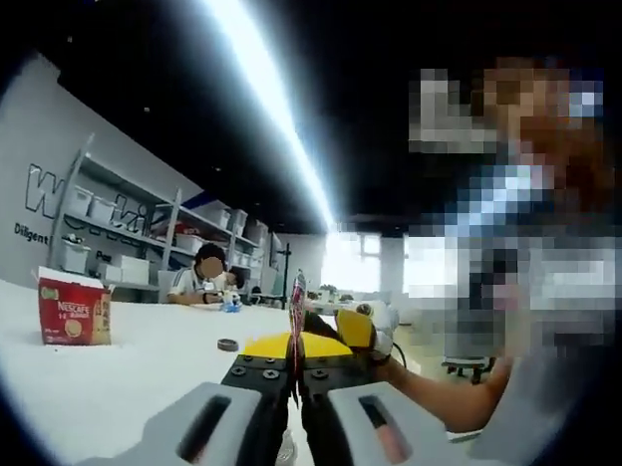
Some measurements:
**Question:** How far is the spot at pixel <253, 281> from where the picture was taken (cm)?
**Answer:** Approx. 483.1 centimetres.

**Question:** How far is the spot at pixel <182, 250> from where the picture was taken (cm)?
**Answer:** Approx. 254.2 centimetres.

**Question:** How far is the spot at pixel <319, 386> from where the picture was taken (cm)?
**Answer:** Approx. 6.1 centimetres.

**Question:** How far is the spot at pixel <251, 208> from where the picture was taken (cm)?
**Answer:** Approx. 479.7 centimetres.

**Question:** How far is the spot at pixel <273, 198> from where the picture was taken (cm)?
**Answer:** Approx. 428.0 centimetres.

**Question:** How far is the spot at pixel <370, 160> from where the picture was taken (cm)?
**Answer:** Approx. 277.1 centimetres.

